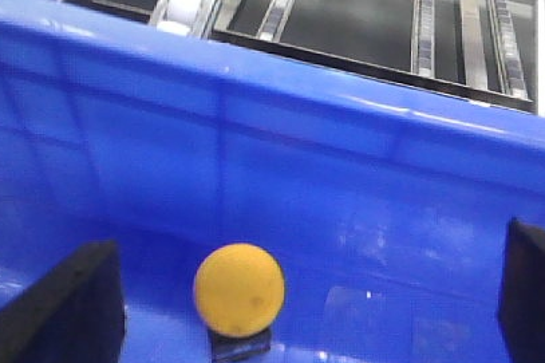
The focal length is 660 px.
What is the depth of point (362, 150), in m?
0.261
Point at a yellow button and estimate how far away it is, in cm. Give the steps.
Position in the image: (239, 285)
Edges: (239, 244), (239, 336)
Span in pixels = 336 − 244 = 92 px
Actual span ≈ 3.8 cm
Distance = focal length × actual span ÷ span in pixels = 660 × 3.8 ÷ 92 = 27.3 cm
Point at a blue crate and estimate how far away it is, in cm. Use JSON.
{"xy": [42, 127], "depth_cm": 29.8}
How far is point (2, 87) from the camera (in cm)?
27.8
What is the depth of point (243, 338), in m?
0.307
